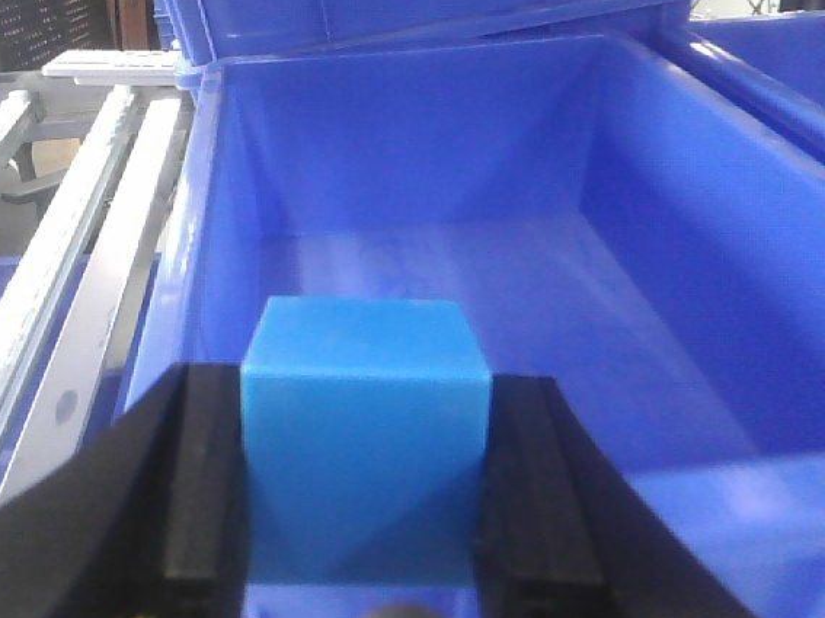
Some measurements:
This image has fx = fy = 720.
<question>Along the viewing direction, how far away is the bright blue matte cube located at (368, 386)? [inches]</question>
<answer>It's 3.8 inches away.</answer>
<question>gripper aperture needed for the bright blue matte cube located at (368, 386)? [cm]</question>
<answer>The bright blue matte cube located at (368, 386): about 3.4 centimeters.</answer>
